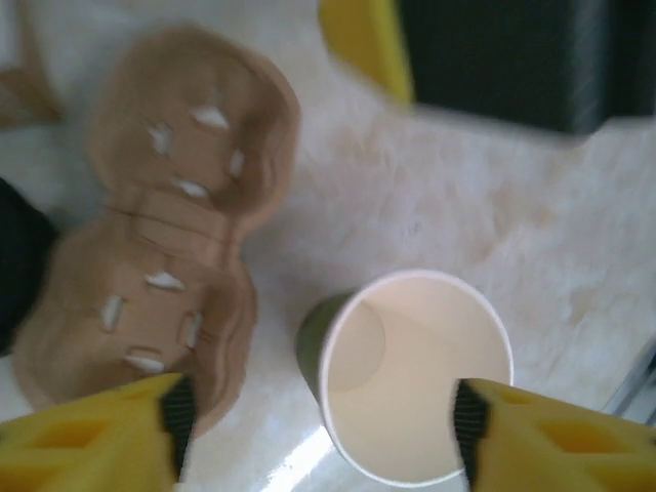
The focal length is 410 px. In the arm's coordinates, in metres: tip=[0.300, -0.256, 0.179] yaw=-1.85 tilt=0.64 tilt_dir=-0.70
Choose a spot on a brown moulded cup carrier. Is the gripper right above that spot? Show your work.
Brown moulded cup carrier: at (154, 256)
Going straight down, the gripper lands at: (255, 342)
Gap right in the picture ≈ -0.055 m
Gap up in the picture ≈ 0.046 m
Picture right, in the arm's axes = (cos(yaw), sin(yaw)) = (cos(-1.85), sin(-1.85)) = (-0.276, -0.961)
Picture up, in the arm's axes = (-sin(yaw), cos(yaw)) = (0.961, -0.276)
Move = gap right × picture right + gap up × picture up = -0.055 × (-0.276, -0.961) + 0.046 × (0.961, -0.276) = (0.059, 0.040) m
Target = tip + move = (0.300, -0.256) + (0.059, 0.040) = (0.359, -0.216) m
Length of the move = √(0.059² + 0.040²) = 0.071 m
Lined up (within 0.02 m)? 0.071 ≥ 0.02, so no
